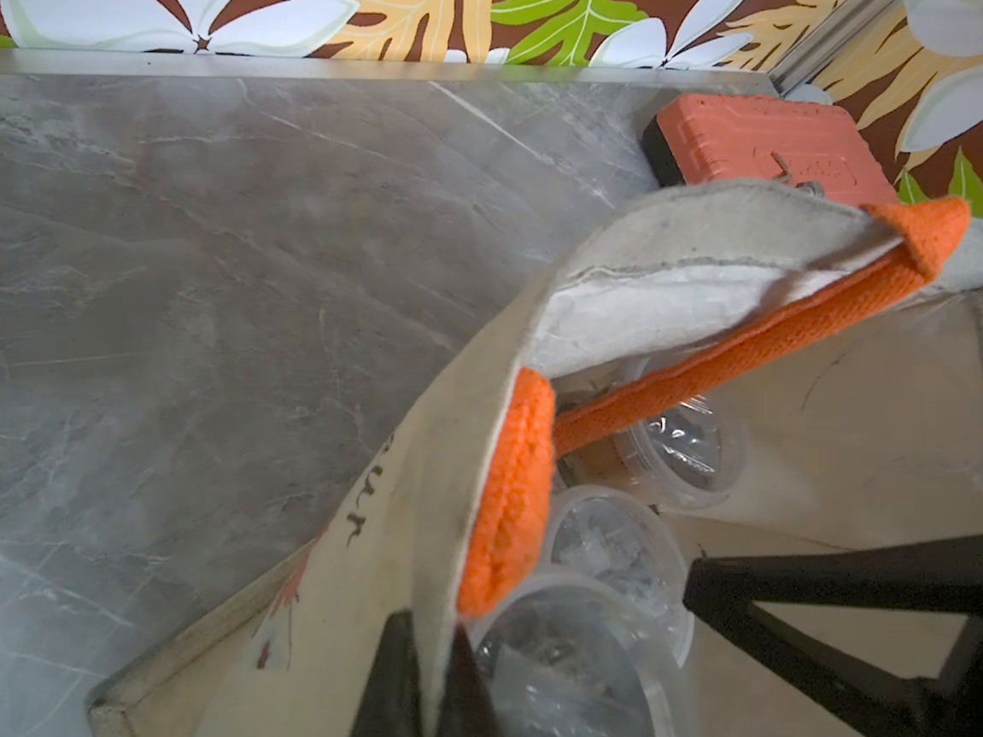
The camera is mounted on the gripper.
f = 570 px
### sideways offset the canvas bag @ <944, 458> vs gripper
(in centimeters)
Right by 19.6 centimeters

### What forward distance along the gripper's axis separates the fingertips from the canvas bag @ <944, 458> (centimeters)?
10.8 centimeters

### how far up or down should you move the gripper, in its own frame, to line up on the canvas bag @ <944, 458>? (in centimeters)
Down by 5.0 centimeters

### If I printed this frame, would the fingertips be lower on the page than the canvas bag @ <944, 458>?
Yes

